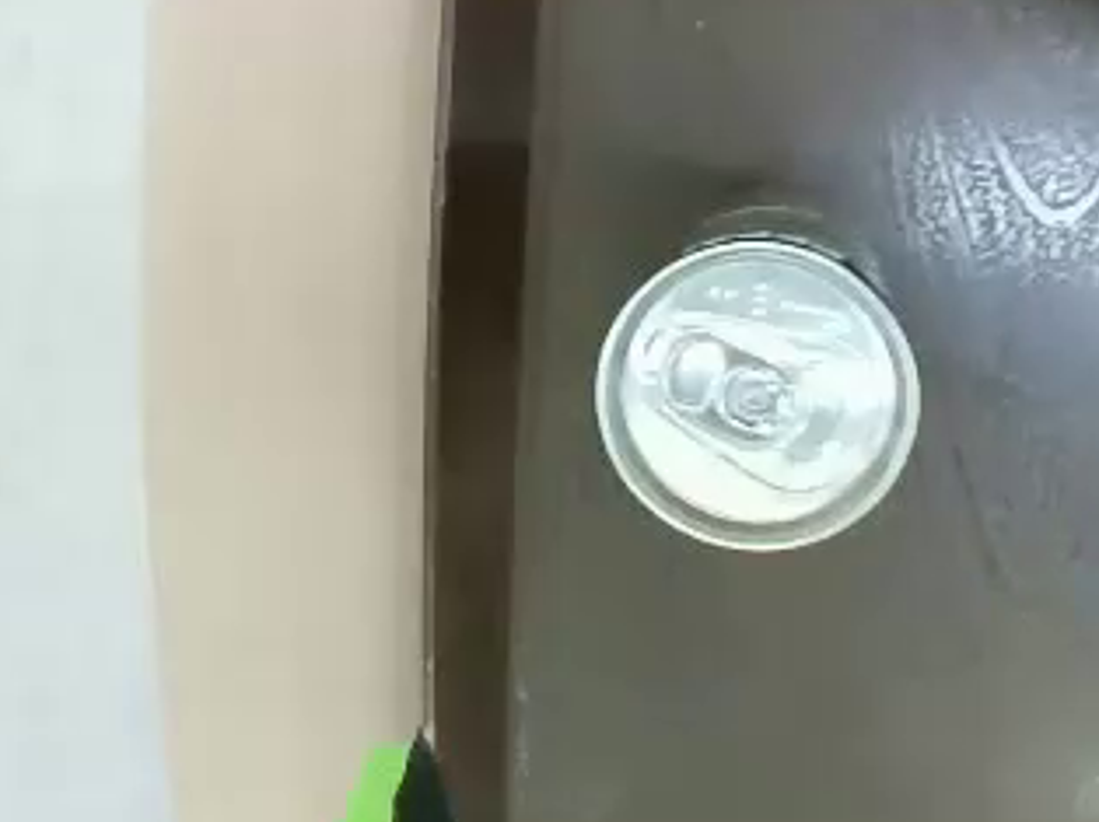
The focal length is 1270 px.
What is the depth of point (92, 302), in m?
0.337
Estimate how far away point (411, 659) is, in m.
0.355
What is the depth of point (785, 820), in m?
0.360
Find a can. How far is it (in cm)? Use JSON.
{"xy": [757, 369], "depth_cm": 20.8}
